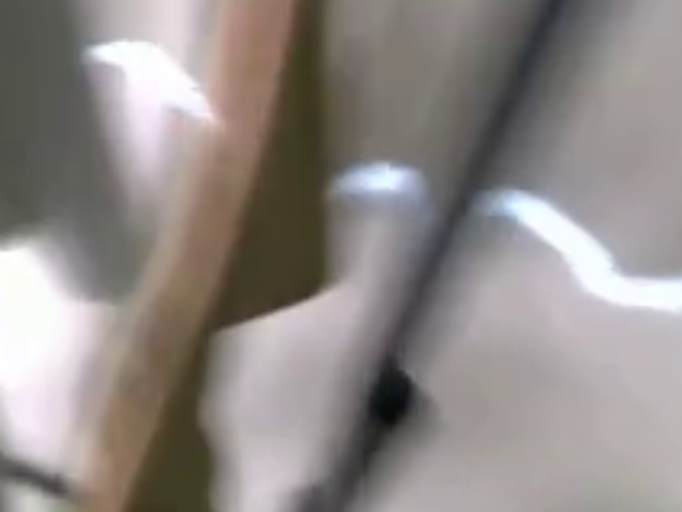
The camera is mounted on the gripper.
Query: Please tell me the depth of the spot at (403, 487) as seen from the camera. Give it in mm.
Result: Depth: 1199 mm.
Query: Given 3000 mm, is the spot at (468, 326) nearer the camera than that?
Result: Yep
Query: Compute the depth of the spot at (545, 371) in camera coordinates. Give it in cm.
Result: 132.5 cm or so.
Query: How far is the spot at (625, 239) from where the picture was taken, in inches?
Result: Close to 52.0 in.
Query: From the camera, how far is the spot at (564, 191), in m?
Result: Somewhere near 1.292 m.
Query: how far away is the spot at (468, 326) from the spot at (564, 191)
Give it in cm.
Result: About 20.5 cm, straight-line.
